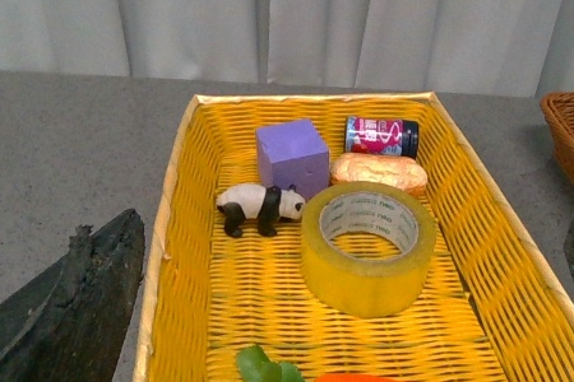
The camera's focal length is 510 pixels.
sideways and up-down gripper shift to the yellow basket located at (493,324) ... Right 5.4 inches and down 10.1 inches
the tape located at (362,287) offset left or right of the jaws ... Right 1.3 inches
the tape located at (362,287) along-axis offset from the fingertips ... 7.7 inches
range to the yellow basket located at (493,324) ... 15.5 inches
